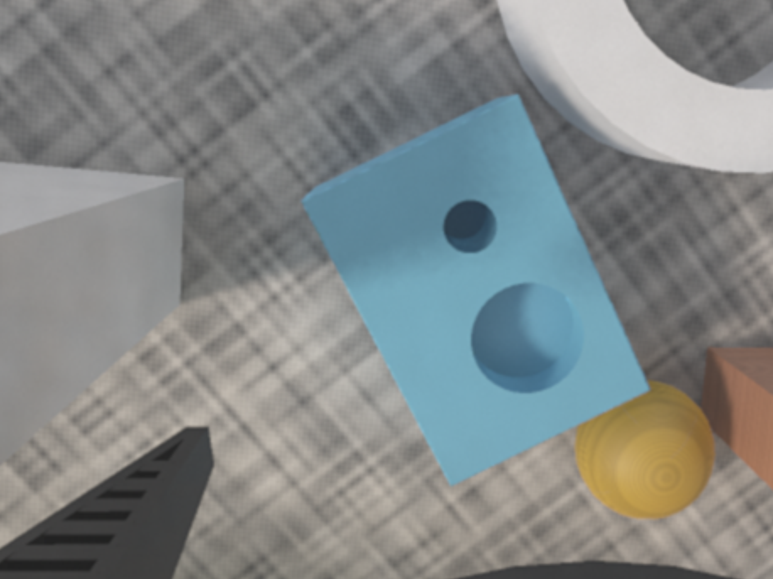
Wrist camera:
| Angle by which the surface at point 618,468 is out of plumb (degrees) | 52 |
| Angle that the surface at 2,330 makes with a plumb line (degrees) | 0 |
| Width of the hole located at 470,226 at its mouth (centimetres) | 1.3 |
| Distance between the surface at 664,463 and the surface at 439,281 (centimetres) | 7.8 |
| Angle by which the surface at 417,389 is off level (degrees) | 0 |
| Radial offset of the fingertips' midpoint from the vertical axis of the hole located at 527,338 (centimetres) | 1.2 |
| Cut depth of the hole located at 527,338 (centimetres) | 1.3 |
